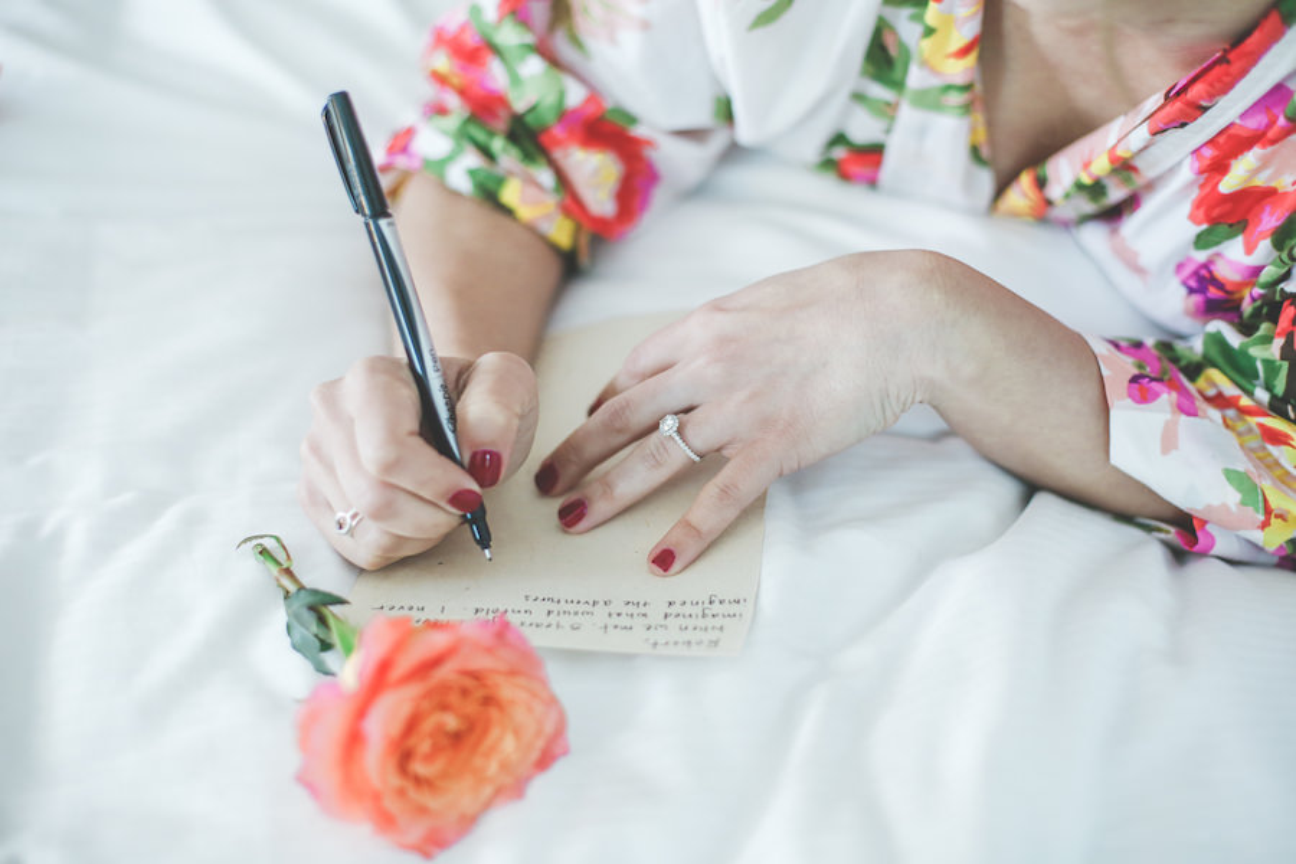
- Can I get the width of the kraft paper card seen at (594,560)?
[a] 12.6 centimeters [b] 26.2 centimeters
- a
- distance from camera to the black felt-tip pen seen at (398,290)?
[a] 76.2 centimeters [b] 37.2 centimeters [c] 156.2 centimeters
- b
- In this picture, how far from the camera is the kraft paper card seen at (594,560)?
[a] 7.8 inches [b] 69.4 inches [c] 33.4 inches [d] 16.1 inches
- d
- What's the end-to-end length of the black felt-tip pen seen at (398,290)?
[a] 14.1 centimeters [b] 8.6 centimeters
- a
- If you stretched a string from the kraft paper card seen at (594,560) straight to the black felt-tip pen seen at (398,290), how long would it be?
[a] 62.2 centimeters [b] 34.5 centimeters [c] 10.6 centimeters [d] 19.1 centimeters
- c
